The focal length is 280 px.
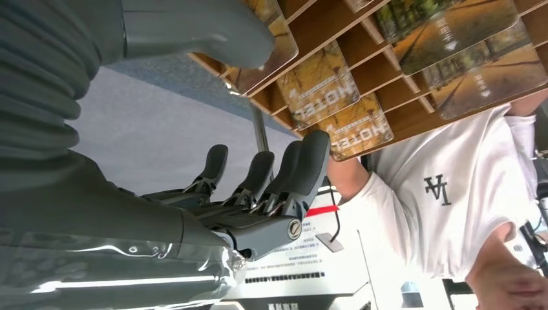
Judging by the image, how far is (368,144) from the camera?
0.23 metres

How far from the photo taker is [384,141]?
8.96 inches

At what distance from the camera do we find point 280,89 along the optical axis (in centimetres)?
22.3

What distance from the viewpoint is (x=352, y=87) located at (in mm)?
192

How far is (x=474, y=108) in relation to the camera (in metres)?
0.19

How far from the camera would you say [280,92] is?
235 mm

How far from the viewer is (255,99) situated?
0.22 metres

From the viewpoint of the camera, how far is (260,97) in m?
0.23

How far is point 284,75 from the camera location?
0.716 ft
